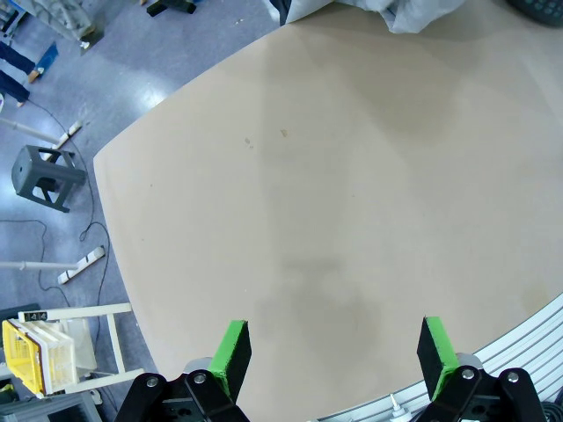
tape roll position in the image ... Not in view.
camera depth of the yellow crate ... 37.5 in.
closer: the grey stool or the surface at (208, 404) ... The surface at (208, 404).
